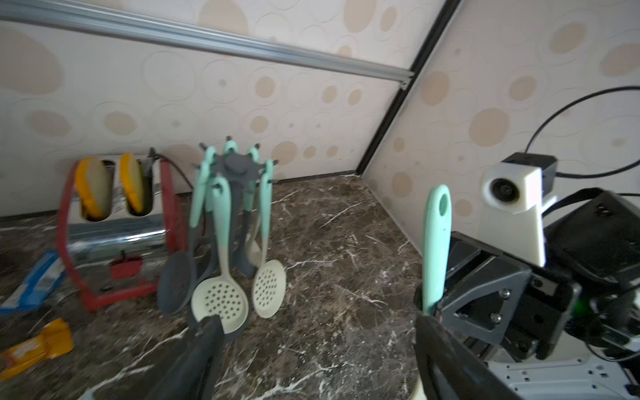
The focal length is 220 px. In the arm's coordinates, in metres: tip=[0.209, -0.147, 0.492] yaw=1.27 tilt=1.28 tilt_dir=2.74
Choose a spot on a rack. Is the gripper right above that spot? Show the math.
Rack: pixel (239, 166)
Going straight down, the gripper lands: below the picture
Gap right in the picture ≈ -0.070 m
Gap up in the picture ≈ 0.180 m
Picture right, in the arm's axes = (cos(yaw), sin(yaw)) = (cos(1.27), sin(1.27)) = (0.296, 0.955)
Picture up, in the arm's axes = (-sin(yaw), cos(yaw)) = (-0.955, 0.296)
Move = gap right × picture right + gap up × picture up = -0.070 × (0.296, 0.955) + 0.180 × (-0.955, 0.296) = (-0.193, -0.014) m
Target = tip + move = (0.209, -0.147) + (-0.193, -0.014) = (0.016, -0.161) m
Distance to move = √((-0.193)² + (-0.014)²) = 0.194 m
Lined up (within 0.02 m)? 0.194 ≥ 0.02, so no
